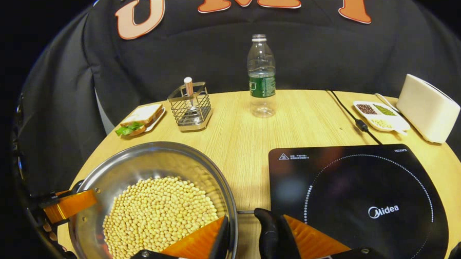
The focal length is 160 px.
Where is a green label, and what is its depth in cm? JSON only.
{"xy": [262, 84], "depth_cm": 32.9}
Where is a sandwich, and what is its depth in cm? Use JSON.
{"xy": [145, 114], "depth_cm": 38.8}
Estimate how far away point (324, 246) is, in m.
0.08
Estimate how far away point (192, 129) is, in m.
0.37
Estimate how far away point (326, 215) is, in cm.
14.6
